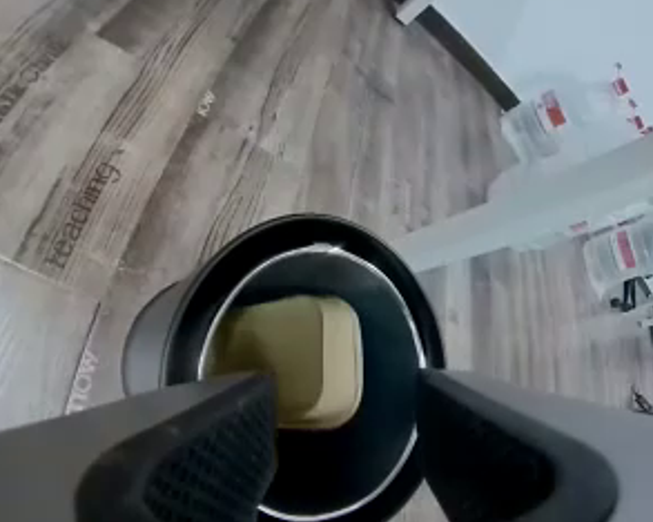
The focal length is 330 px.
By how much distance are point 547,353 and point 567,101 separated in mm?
1027

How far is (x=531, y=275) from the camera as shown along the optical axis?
3.598 ft

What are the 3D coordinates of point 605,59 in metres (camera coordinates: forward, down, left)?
(1.035, -0.847, -1.210)

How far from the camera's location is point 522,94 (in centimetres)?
133.2

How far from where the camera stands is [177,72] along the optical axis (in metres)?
0.496

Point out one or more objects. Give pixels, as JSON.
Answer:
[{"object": "container", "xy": [299, 362]}, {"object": "bin", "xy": [154, 342]}]

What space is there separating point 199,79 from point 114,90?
0.146m

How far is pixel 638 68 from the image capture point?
1009mm

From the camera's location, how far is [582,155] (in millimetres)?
765

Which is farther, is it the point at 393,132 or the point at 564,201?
the point at 393,132

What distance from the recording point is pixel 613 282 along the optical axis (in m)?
1.551

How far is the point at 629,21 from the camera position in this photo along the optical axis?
2.783 ft

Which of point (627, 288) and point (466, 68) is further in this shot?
point (627, 288)

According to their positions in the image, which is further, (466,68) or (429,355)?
(466,68)

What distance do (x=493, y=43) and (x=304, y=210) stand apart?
4.038 feet

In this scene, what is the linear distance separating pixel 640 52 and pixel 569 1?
1.473 ft

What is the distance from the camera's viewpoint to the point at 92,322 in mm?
369

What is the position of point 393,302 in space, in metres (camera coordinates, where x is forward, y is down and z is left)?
(0.317, 0.040, -0.062)
